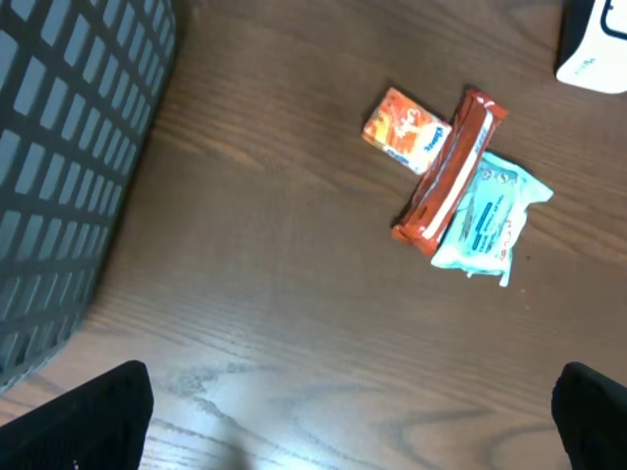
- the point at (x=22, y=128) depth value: 8.3 in
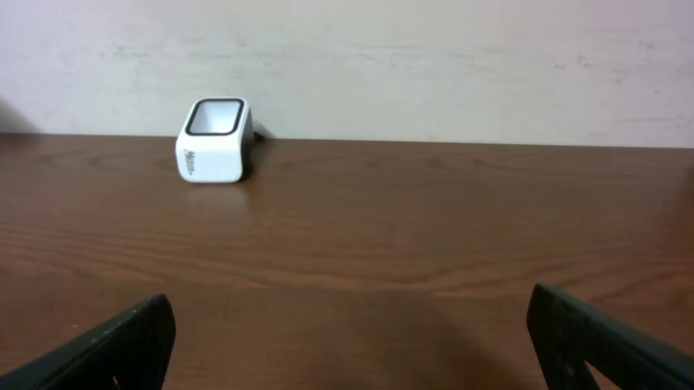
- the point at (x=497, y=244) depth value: 14.8 in
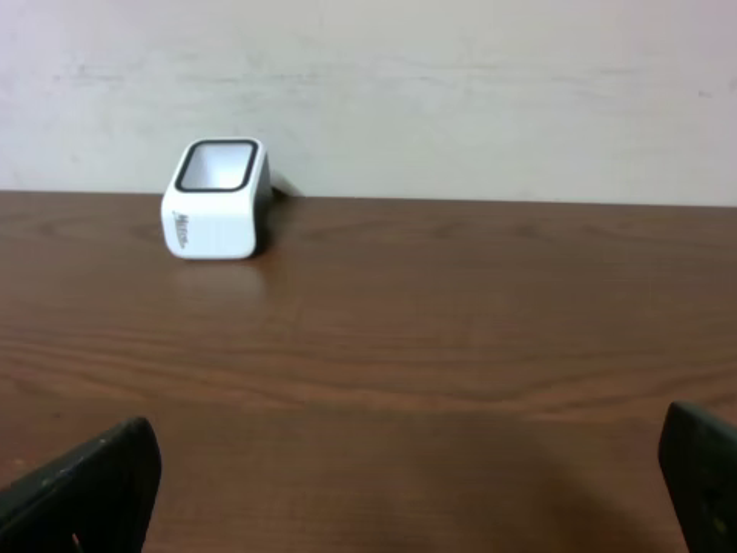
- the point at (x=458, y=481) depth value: 10.8 in
